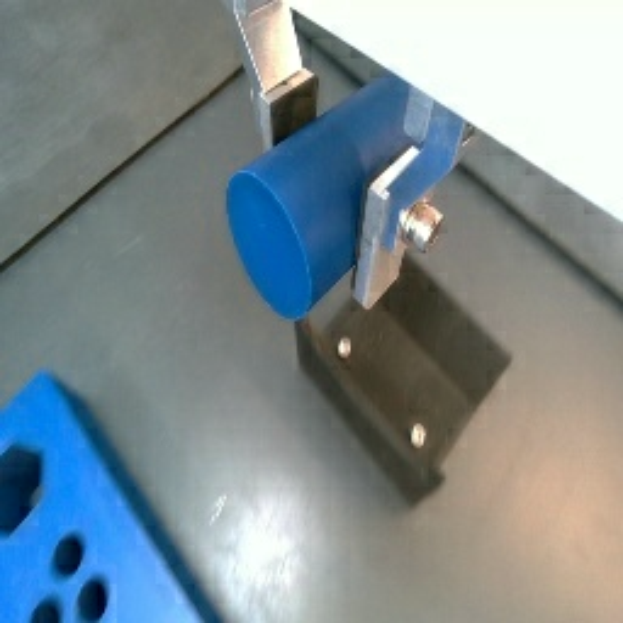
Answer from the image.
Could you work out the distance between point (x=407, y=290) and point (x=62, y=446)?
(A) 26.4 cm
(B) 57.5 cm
(A) 26.4 cm

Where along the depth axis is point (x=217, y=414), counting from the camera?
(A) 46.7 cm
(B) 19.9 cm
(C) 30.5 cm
(C) 30.5 cm

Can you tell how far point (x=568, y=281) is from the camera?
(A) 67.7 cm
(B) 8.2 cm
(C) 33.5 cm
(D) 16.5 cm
(C) 33.5 cm

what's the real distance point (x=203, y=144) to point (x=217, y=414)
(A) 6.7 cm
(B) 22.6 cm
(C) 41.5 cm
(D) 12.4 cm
(B) 22.6 cm

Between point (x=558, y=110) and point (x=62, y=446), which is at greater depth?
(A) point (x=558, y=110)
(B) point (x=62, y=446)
(B) point (x=62, y=446)

